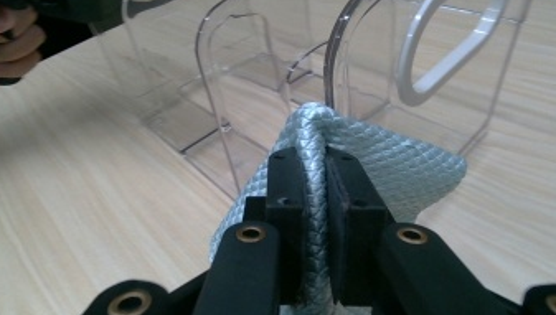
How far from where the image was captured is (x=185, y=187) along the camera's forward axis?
0.26m

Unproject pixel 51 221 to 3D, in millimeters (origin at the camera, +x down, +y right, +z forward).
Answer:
(46, -160, 251)

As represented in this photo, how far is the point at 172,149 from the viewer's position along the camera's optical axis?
28.8 cm

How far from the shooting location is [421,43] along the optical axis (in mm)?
343

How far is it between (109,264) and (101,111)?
185mm

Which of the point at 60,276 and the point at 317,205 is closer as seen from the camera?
the point at 317,205

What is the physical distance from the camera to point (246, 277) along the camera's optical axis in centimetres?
5.7

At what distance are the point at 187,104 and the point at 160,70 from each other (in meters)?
0.09

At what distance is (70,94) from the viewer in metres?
0.39

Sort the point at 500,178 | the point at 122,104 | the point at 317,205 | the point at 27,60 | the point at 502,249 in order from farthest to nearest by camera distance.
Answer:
the point at 122,104
the point at 27,60
the point at 500,178
the point at 502,249
the point at 317,205

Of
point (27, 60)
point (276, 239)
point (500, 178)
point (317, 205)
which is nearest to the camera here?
point (276, 239)

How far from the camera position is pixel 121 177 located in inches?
10.78

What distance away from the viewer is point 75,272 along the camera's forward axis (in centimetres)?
21.7

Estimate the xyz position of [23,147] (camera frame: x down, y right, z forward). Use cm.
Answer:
(-0.9, -23.3, 32.4)

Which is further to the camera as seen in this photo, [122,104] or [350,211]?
[122,104]

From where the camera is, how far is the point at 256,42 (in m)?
0.40

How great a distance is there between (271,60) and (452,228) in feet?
0.80

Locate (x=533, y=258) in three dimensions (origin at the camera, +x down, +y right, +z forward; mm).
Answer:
(50, 127, 179)

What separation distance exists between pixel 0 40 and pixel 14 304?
17.4 cm

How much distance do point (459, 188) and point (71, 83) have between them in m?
0.41

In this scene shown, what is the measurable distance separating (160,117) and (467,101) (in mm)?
256

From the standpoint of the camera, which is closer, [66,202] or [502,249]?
[502,249]

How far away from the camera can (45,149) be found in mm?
317
